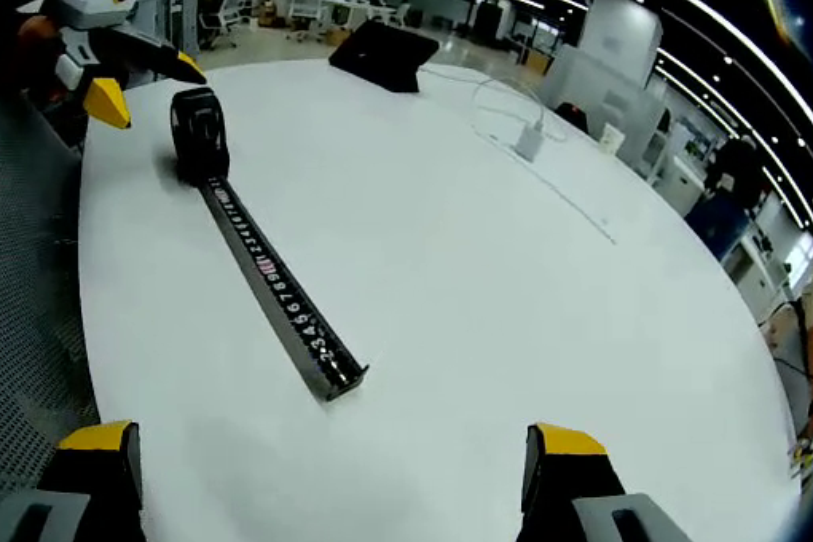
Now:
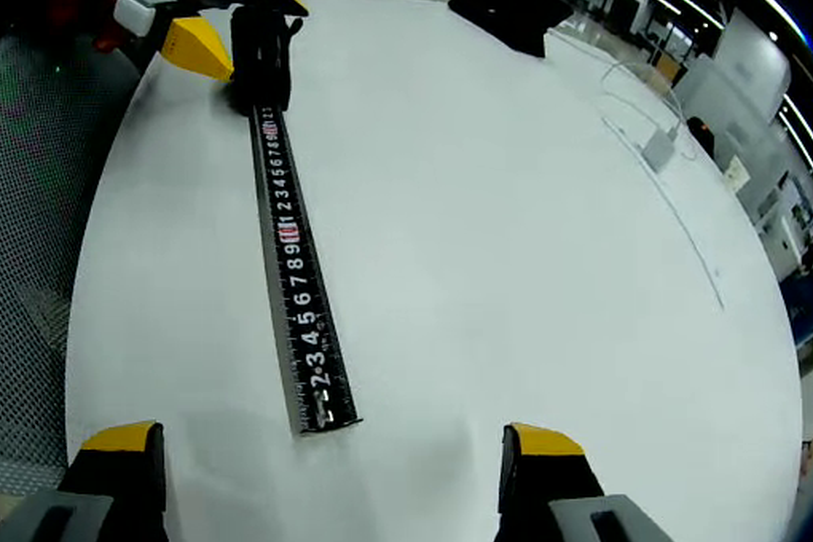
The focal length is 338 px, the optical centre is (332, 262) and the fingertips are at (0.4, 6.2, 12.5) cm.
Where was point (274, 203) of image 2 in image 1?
[248, 247]
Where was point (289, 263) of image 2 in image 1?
[275, 286]
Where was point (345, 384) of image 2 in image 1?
[346, 352]
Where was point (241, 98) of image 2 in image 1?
[186, 169]
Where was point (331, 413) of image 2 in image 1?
[343, 375]
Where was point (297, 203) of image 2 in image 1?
[265, 246]
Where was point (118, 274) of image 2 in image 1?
[119, 321]
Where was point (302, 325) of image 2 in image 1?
[300, 324]
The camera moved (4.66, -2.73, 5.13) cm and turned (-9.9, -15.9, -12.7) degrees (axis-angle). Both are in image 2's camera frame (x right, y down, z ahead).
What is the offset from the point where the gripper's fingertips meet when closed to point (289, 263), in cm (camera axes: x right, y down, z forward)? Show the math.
Same point in image 1: (275, 286)
Lens distortion: small
Without the rotation = (275, 286) rotated by (9.9, 15.9, 12.7) degrees = (372, 225)
Shift in x = 372 − 289 = 83 px
Pixels from centre = 372 − 332 = 40 px
Depth = (focal length × move right − pixels from centre × move ahead) / shift = (338 × 4.66 − 40 × 5.13) / 83 = (1575.08 − 205.2) / 83 = 1369.88 / 83 = 16.5 cm
Right of the camera = (x − centre x) × depth / focal length = (289 − 332) × 16.5 / 338 = -2.1 cm
Down from the camera = (y − centre y) × depth / focal length = (263 − 262) × 16.5 / 338 = 0.0 cm
Offset = (right, down, depth) − fingertips = (-2.1, 0.0, 16.5) − (0.4, 6.2, 12.5) = (-2.5, -6.2, 4.0) cm
Is that point where the fingertips would close? no
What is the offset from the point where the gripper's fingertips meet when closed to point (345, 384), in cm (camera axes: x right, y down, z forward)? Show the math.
Same point in image 1: (346, 352)
Lens distortion: small
Without the rotation = (346, 352) rotated by (9.9, 15.9, 12.7) degrees = (427, 306)
Shift in x = 427 − 345 = 82 px
Pixels from centre = 427 − 332 = 95 px
Depth = (focal length × move right − pixels from centre × move ahead) / shift = (338 × 4.66 − 95 × 5.13) / 82 = (1575.08 − 487.35) / 82 = 1087.73 / 82 = 13.3 cm
Right of the camera ≈ 0.5 cm
Down from the camera ≈ 5.1 cm
Offset = (right, down, depth) − fingertips = (0.5, 5.1, 13.3) − (0.4, 6.2, 12.5) = (0.1, -1.1, 0.8) cm
Is that point where the fingertips would close? maybe
